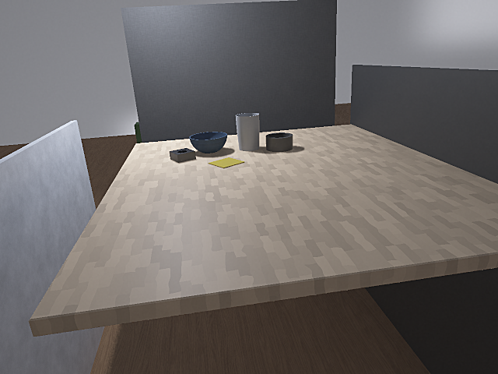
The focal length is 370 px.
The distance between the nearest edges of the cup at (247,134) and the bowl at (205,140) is 3.6 cm.
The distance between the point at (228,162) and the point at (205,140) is 14.4 cm.
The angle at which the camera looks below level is 20 degrees.
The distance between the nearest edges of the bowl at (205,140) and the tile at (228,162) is 7.7 cm.
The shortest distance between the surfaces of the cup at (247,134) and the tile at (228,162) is 9.8 cm.
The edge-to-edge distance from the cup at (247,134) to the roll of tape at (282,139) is 2.3 cm.
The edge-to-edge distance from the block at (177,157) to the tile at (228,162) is 8.4 cm.
